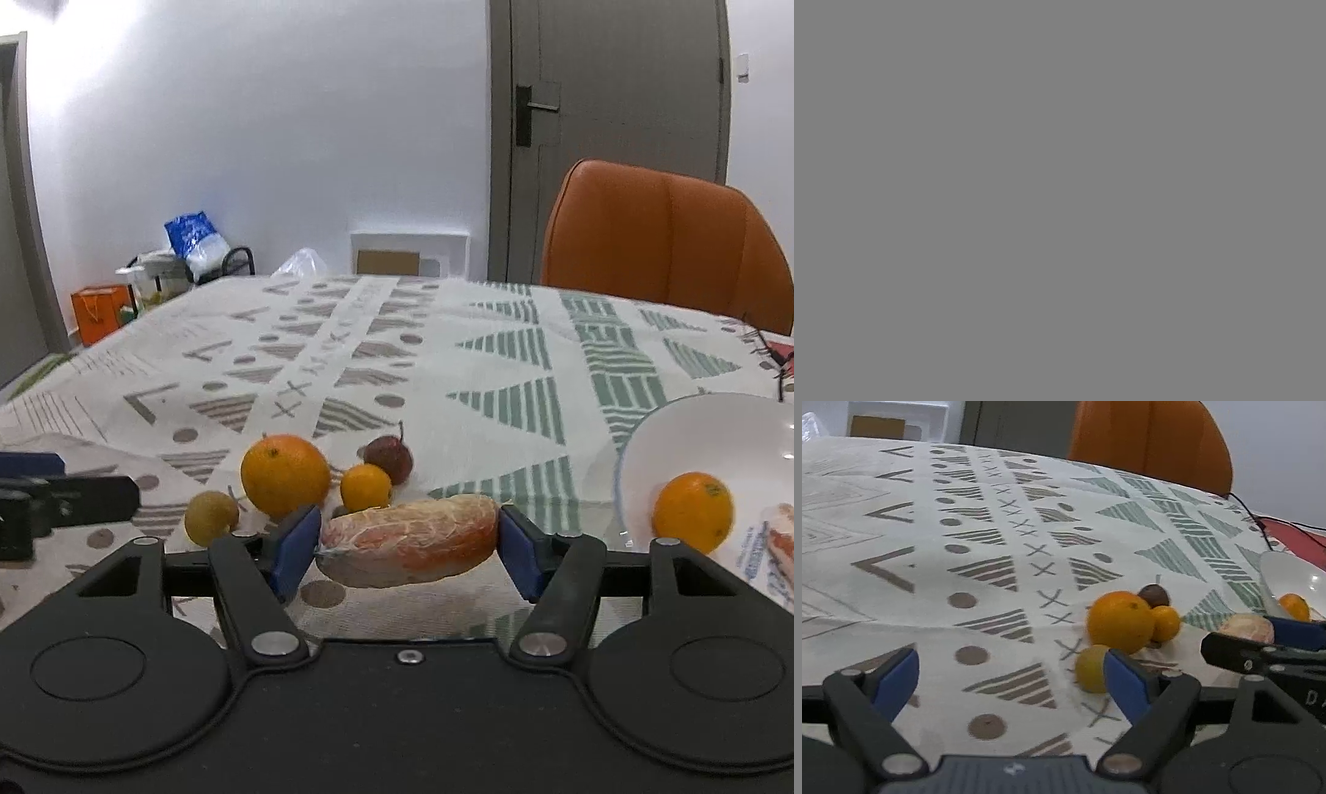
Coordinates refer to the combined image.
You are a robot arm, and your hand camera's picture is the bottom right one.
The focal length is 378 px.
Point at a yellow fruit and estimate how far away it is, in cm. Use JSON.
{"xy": [1090, 667], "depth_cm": 19.2}
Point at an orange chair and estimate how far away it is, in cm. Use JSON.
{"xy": [1148, 430], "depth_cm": 81.5}
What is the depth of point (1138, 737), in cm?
6.8
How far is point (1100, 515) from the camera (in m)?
0.393
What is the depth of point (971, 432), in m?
1.638
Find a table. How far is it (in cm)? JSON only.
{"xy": [866, 541], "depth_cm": 26.5}
